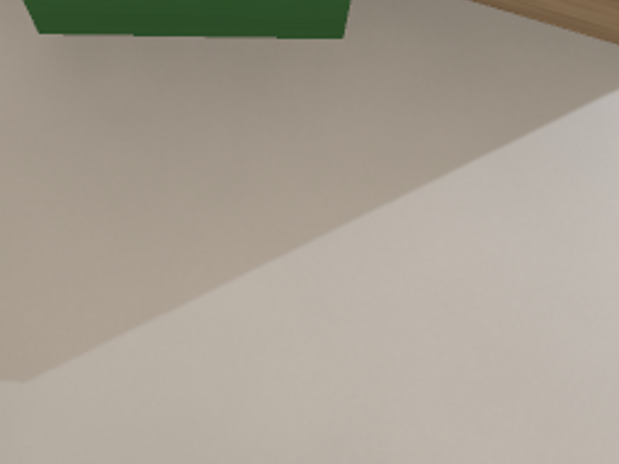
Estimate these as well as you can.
<question>Camera-to-spot at <418, 59> range? Roughly is fine.</question>
<answer>6 inches</answer>
<question>How far apart, point to point, are the spot at <418, 59> and the spot at <309, 419>? Roughly is fine.</question>
<answer>2 inches</answer>
<question>How far does the spot at <309, 419> lie from the point of view of this shot? Roughly is fine.</question>
<answer>6 inches</answer>
<question>How far off is the spot at <98, 23> from whoever took this picture? Roughly is fine.</question>
<answer>6 inches</answer>
